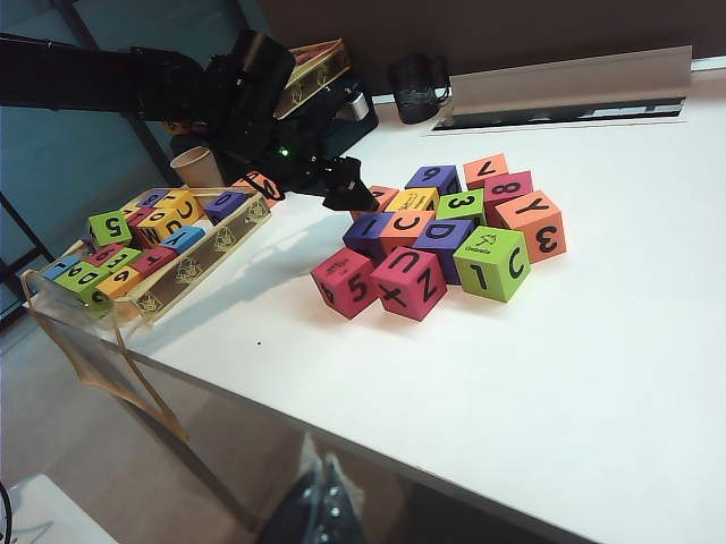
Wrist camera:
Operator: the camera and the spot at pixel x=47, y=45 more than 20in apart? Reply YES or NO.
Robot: NO
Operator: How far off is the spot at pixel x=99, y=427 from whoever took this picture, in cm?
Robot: 174cm
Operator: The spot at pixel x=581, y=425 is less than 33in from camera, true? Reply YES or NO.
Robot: YES
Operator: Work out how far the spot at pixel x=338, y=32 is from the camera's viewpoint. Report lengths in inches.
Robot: 40in
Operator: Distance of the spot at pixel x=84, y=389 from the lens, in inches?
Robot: 76in
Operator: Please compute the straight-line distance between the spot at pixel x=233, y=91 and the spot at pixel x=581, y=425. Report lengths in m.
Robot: 0.42m
